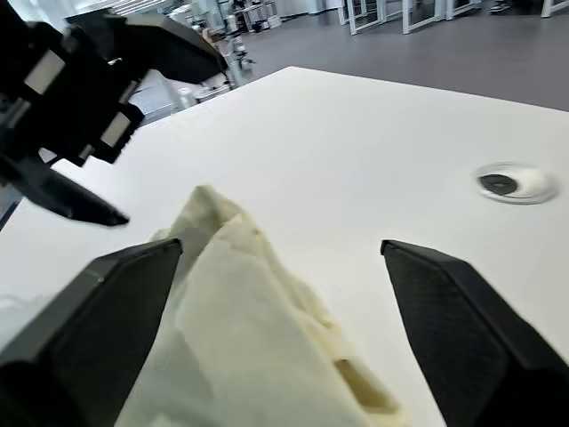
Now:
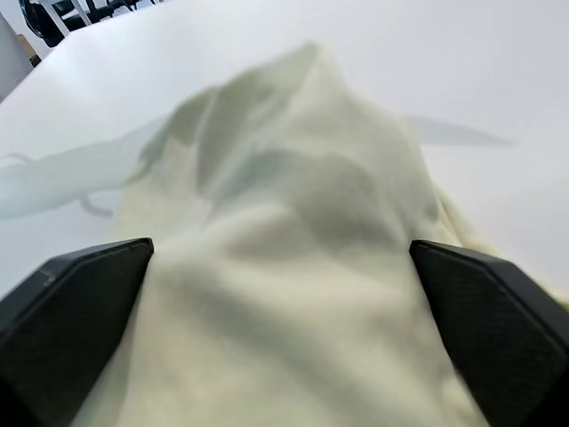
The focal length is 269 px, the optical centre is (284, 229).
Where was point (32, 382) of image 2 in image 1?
on the gripper
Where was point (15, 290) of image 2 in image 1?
on the gripper
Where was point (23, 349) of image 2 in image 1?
on the gripper
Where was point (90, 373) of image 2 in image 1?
on the gripper
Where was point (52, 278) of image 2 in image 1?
on the gripper
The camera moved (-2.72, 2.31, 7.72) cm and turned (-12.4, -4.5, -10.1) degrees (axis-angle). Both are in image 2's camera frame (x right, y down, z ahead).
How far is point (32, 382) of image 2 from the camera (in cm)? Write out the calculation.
Match in image 1: it moves with the camera, so can't triangulate
Depth by eye ≈ 5.1 cm
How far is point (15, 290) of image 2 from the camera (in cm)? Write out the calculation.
Match in image 1: it moves with the camera, so can't triangulate
Depth by eye ≈ 5.5 cm
